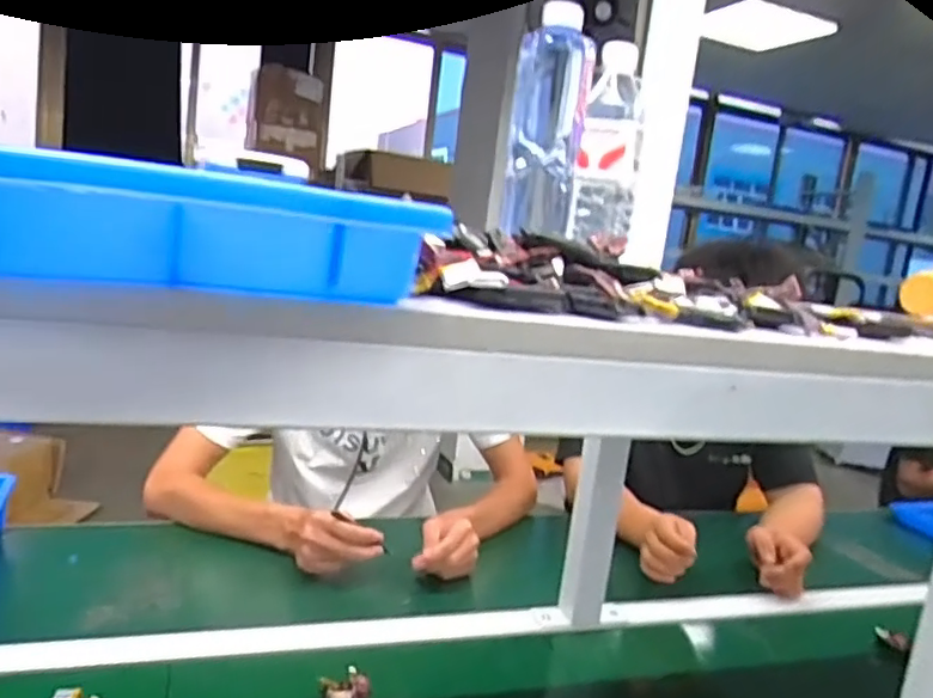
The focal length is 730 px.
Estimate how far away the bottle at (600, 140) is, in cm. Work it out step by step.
Edge pixels: (623, 40), (597, 235)
True size ~ 18.1 cm
Apparent size = sqrt((623 - 597)**2 + (235 - 40)**2) = 197 px
Depth = focal length * true size / apparent size = 730 * 18.1 / 197 = 67.1 cm
